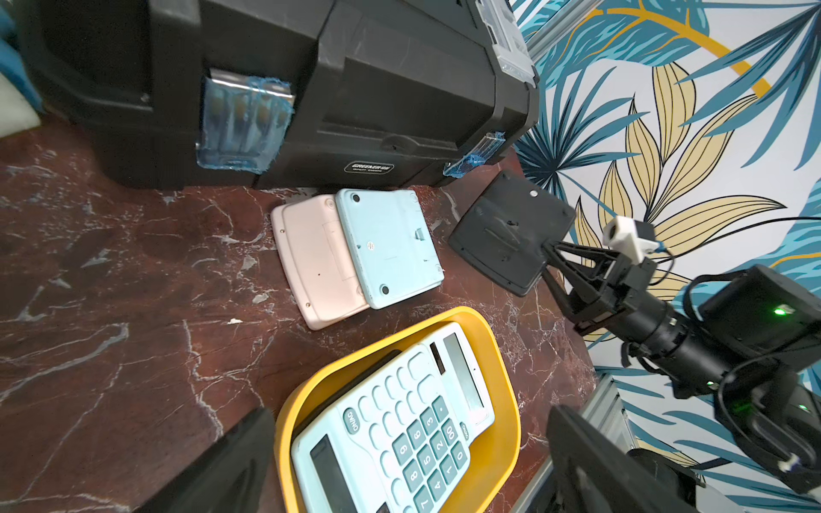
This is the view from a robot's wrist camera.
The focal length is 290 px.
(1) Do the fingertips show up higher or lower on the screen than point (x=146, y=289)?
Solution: In the photo, the fingertips appear lower than point (x=146, y=289).
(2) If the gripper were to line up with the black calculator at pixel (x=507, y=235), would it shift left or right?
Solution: Right, I think.
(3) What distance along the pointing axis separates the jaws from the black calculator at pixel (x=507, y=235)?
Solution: 28.4 centimetres in the pointing direction.
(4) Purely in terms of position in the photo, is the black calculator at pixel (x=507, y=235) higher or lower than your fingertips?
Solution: The black calculator at pixel (x=507, y=235) is higher in the photo.
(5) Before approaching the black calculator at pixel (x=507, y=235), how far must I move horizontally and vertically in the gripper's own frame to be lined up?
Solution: The gripper should go 12.7 centimetres right and 6.0 centimetres down.
